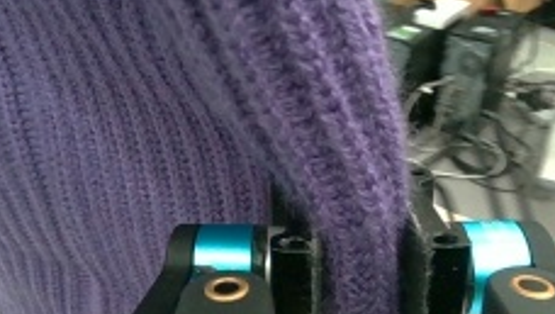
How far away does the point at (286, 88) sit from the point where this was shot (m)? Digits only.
0.079

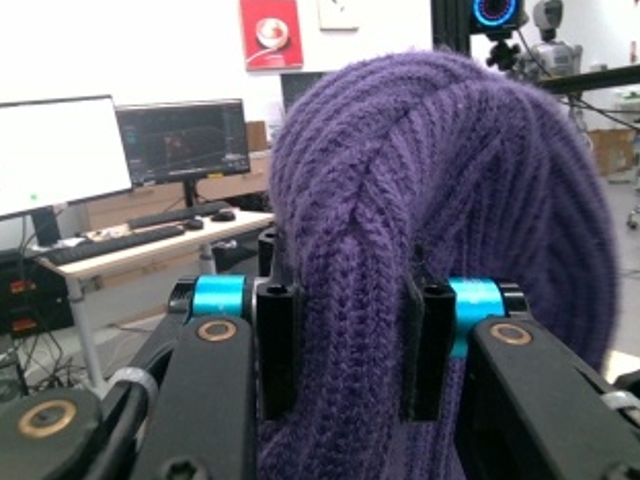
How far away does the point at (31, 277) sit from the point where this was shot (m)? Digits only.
2.380

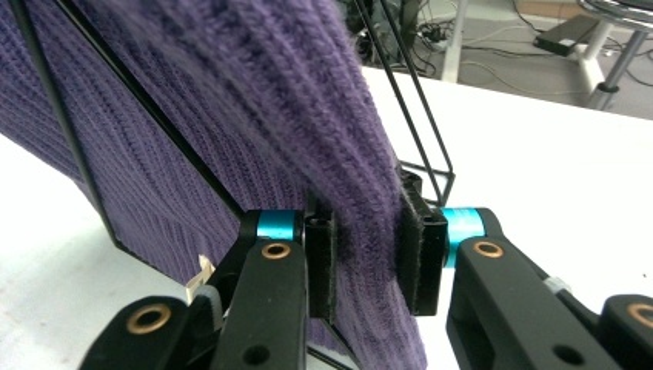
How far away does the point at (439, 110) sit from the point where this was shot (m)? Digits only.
0.325

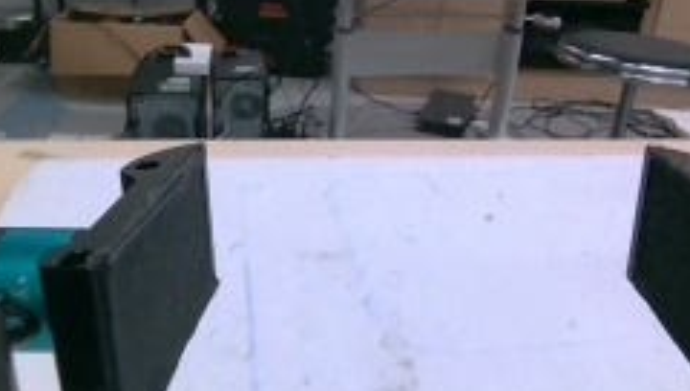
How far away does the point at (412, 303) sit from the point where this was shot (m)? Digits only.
0.293

